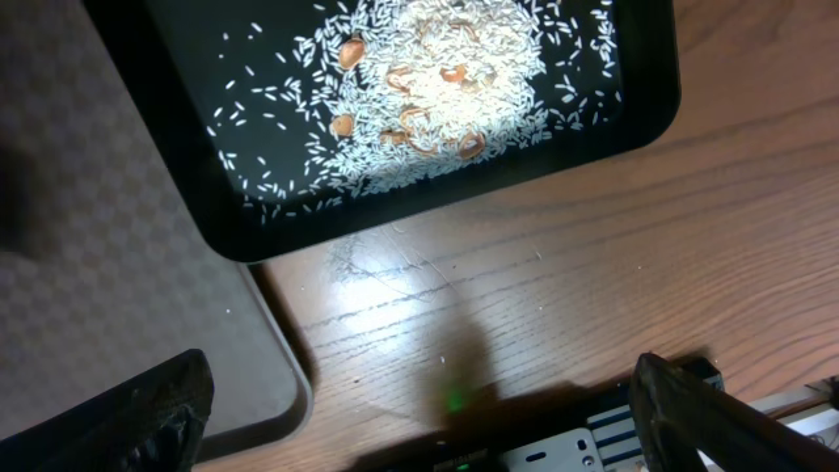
If I wanted my jaws lined up with the black tray @ (245,241), how far would I slide sideways, in cm?
10.8 cm left
How much further along its pointing direction must the tool tip go to reach the level of the black tray @ (245,241), in cm?
16.8 cm
